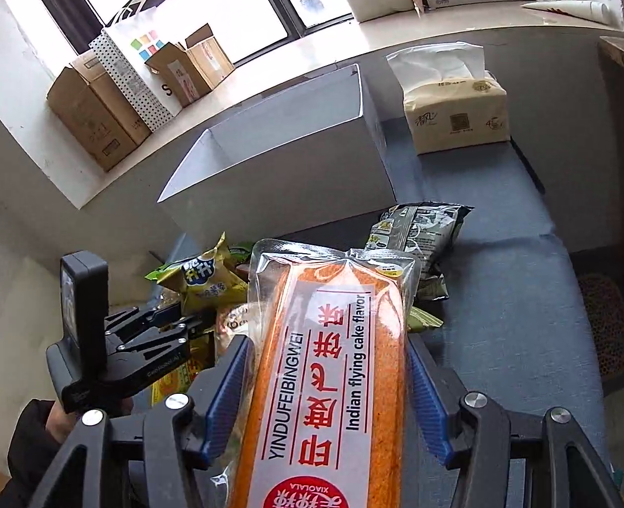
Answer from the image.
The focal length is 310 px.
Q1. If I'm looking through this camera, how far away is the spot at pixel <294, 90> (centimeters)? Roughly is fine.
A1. About 43 centimeters

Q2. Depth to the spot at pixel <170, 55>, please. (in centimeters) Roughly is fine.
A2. About 67 centimeters

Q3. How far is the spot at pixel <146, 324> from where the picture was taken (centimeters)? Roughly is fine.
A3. About 29 centimeters

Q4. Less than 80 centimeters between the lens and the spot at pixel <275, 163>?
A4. Yes

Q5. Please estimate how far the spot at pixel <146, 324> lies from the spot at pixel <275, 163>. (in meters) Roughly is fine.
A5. About 0.22 meters

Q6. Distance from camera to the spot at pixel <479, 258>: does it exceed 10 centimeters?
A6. Yes

